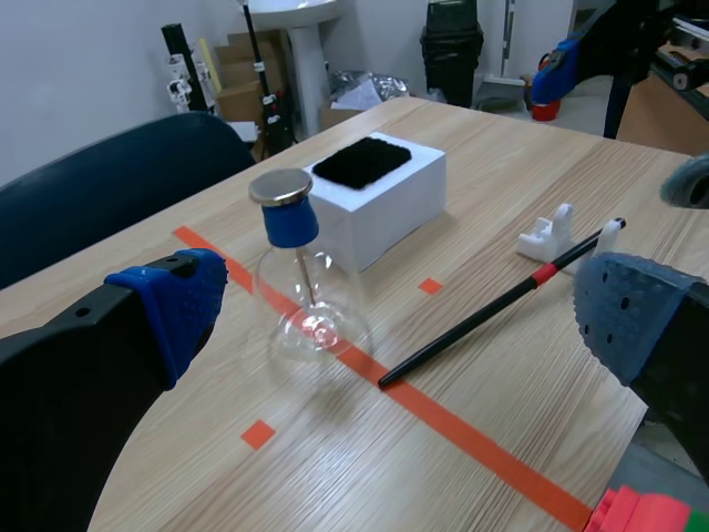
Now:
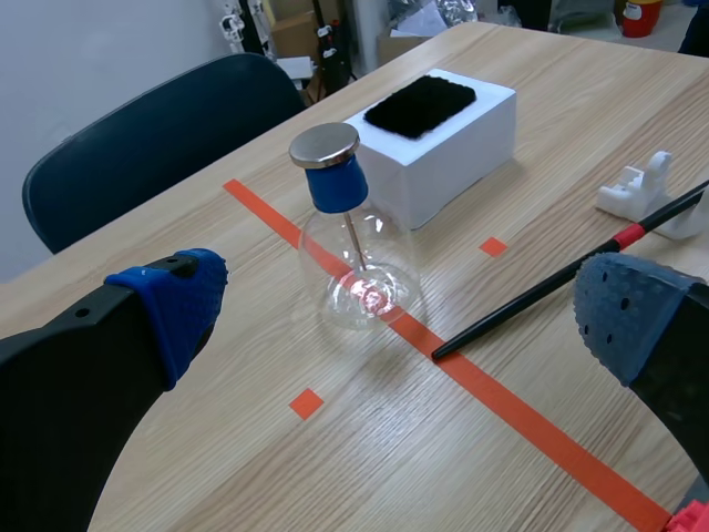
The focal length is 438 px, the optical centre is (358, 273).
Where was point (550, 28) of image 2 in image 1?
[472, 108]
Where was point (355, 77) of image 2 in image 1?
[297, 141]
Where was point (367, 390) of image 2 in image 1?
[317, 419]
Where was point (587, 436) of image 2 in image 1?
[519, 447]
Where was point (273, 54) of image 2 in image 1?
[220, 117]
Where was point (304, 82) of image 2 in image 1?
[248, 145]
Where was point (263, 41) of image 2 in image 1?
[209, 105]
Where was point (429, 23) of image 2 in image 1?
[366, 99]
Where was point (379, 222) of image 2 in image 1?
[328, 258]
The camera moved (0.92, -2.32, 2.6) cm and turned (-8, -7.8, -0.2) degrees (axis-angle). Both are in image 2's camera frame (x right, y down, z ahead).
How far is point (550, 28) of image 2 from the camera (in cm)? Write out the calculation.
Same point in image 1: (472, 108)
Lens distortion: small
Without the rotation = (472, 108) rotated by (8, 7.8, 0.2) degrees = (550, 24)
Shift in y = 24 - 28 = -4 px, too small to triangulate
Depth ≈ 220.4 cm
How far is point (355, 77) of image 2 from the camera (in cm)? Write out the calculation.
Same point in image 1: (297, 141)
Lens distortion: small
Without the rotation = (297, 141) rotated by (8, 7.8, 0.2) degrees = (356, 72)
Shift in y = 72 - 77 = -5 px, too small to triangulate
Depth ≈ 240.1 cm
